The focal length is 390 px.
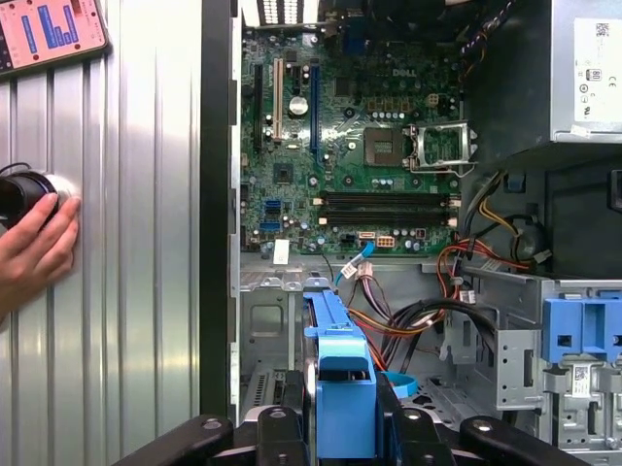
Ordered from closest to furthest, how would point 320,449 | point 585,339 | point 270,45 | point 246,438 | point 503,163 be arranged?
point 246,438 < point 320,449 < point 585,339 < point 503,163 < point 270,45

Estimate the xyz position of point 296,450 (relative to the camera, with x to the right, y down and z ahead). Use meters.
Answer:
(-0.003, 0.051, 0.091)

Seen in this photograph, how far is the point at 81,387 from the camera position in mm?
430

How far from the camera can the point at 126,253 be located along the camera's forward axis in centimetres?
43.2

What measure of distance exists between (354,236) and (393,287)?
0.079m

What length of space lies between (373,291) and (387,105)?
0.680ft

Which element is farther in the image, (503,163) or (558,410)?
(503,163)

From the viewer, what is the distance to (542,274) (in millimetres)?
425

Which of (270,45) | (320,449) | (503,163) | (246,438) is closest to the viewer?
(246,438)

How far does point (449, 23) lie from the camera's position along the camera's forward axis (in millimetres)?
352

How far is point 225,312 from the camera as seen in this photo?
26.3cm

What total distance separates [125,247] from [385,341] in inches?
11.89

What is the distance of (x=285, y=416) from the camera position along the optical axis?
108 millimetres

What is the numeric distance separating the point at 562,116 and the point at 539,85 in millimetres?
32

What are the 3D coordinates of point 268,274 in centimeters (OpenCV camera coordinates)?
(-4.3, 3.6, 38.8)

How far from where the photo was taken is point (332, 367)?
0.135 metres

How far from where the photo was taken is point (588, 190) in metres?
0.375

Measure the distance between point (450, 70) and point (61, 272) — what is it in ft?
1.583

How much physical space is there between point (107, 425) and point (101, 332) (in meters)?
0.107

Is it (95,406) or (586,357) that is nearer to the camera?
(586,357)

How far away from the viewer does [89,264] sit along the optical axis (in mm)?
430

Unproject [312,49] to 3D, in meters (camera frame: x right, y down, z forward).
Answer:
(0.002, -0.208, 0.420)

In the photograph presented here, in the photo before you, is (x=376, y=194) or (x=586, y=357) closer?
(x=586, y=357)
